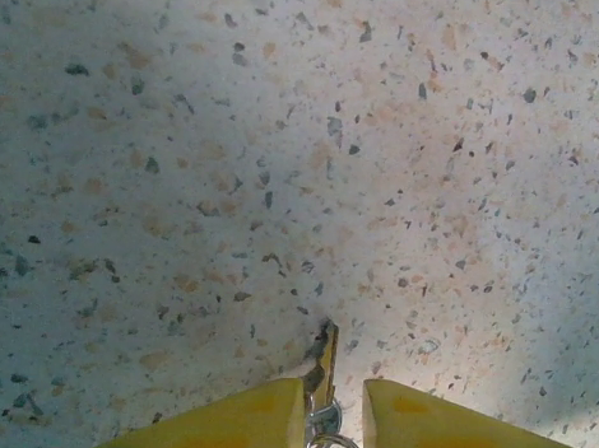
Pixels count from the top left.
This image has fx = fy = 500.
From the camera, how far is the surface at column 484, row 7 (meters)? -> approximately 0.098 m
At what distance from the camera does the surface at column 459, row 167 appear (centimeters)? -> approximately 10.6 cm
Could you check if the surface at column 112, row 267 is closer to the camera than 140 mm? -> yes
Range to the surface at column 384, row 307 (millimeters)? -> approximately 107 mm
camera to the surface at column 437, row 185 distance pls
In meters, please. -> approximately 0.105 m
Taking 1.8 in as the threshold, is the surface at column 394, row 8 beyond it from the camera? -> yes
